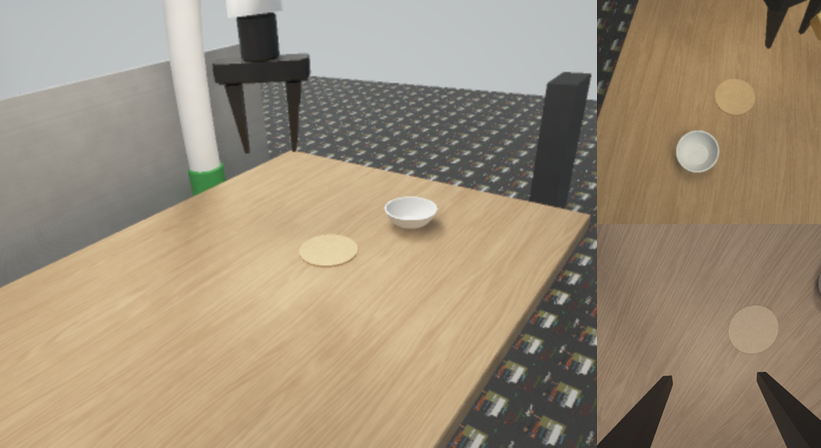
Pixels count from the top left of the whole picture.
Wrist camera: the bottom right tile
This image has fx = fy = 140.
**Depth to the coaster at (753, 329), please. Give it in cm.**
28.9

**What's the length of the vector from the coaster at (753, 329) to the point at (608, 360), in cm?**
32.8

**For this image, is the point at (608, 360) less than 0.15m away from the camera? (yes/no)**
No

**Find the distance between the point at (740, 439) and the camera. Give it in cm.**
37.9

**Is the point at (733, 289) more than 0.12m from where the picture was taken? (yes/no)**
Yes

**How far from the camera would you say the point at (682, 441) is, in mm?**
387

